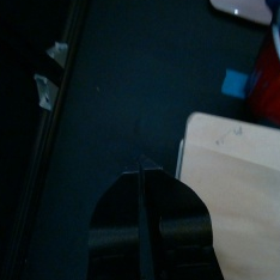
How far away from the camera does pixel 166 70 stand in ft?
0.848

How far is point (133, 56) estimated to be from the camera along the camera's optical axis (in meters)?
0.267

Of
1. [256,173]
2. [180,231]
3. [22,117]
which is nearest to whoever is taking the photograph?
[180,231]

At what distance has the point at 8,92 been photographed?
8.59 inches

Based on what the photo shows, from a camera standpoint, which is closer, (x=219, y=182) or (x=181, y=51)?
(x=219, y=182)

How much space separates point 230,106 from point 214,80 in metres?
0.032

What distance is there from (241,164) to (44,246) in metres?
0.261

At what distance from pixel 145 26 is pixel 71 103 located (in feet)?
0.449

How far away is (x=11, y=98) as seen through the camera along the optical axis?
222 millimetres

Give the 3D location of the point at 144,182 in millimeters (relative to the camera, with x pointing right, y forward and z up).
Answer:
(3, 116, -20)

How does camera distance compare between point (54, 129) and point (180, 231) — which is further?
point (54, 129)

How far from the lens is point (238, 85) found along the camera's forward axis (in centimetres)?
24.4

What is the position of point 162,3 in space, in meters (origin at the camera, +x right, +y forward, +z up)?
(0.032, 0.268, 0.149)

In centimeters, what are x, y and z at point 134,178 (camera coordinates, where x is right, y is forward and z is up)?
(-0.3, 10.6, -1.7)

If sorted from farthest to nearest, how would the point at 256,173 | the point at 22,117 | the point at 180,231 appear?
the point at 22,117 > the point at 256,173 > the point at 180,231

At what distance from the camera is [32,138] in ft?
0.867

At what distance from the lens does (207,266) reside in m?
0.068

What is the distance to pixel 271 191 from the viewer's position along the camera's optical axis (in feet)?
0.408

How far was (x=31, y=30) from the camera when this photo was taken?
0.738 feet

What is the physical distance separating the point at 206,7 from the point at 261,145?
0.192m

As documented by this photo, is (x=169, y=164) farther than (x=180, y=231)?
Yes

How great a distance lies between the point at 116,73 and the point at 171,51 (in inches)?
3.19

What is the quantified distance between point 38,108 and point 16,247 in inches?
5.96
